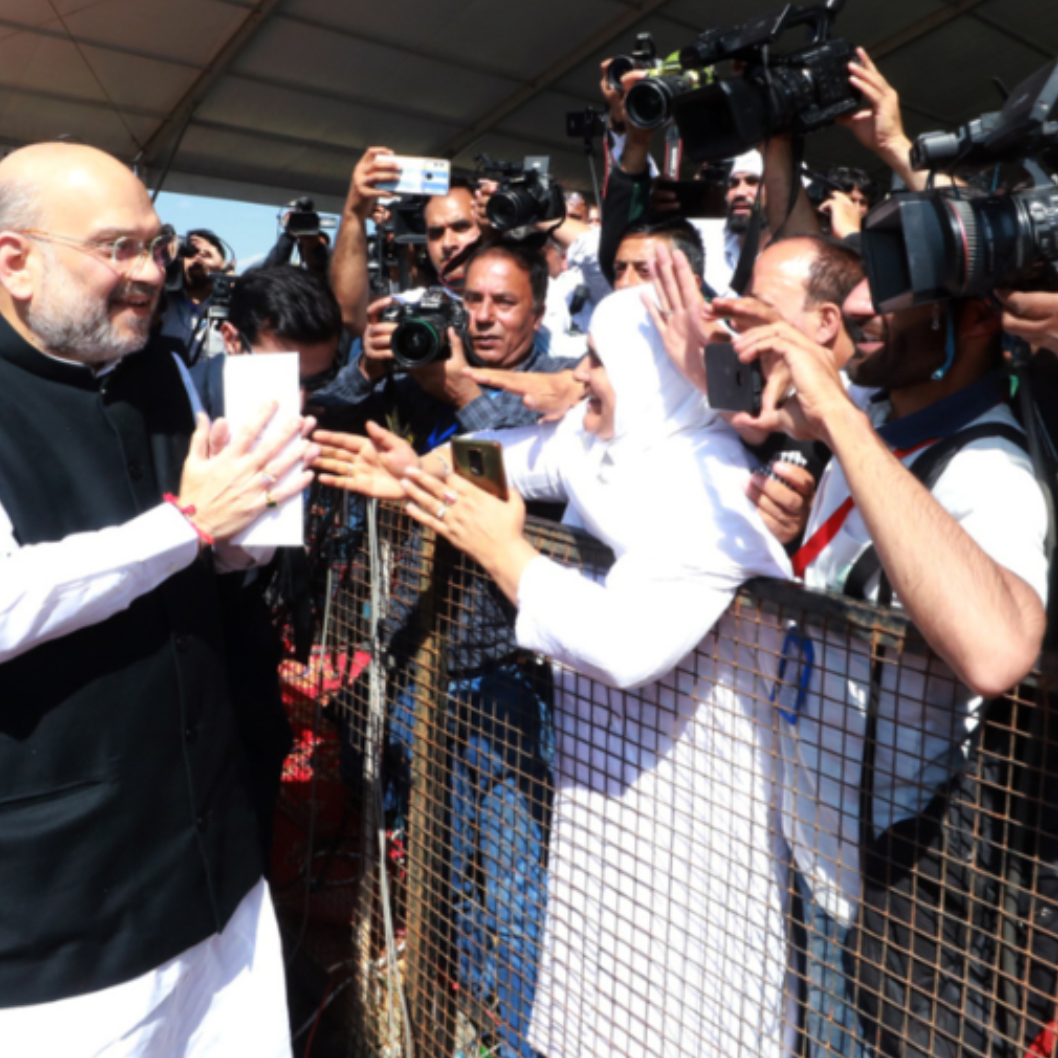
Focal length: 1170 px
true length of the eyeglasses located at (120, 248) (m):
0.2
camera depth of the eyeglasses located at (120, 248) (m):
1.3
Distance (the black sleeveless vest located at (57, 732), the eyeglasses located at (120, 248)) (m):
0.5
